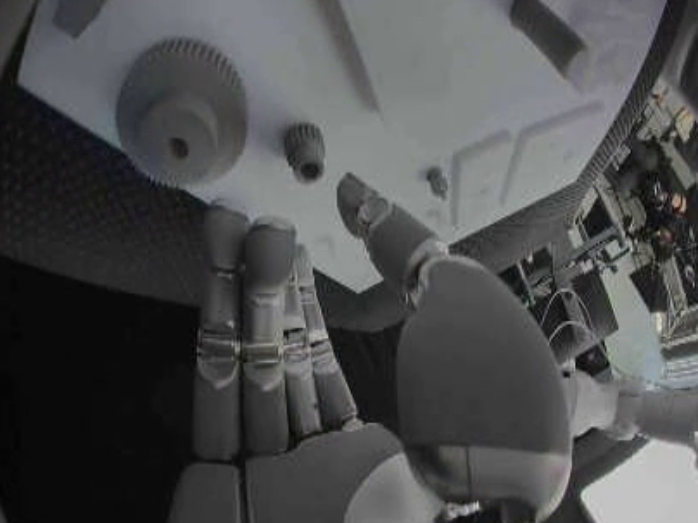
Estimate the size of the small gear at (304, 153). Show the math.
Actual size ≈ 2.6 cm
Edge pixels: (304, 123), (304, 182)
Size in the image = 182 - 123 = 59 px
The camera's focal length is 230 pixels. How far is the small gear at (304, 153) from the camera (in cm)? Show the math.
Depth = focal length * actual size / size in the image = 230 * 2.6 / 59 = 10.1 cm
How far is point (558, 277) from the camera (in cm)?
97.9
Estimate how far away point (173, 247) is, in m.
0.15
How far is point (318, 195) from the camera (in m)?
0.16
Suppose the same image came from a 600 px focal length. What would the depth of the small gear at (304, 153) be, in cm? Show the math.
Depth = focal length * actual size / size in the image = 600 * 2.6 / 59 = 26.4 cm
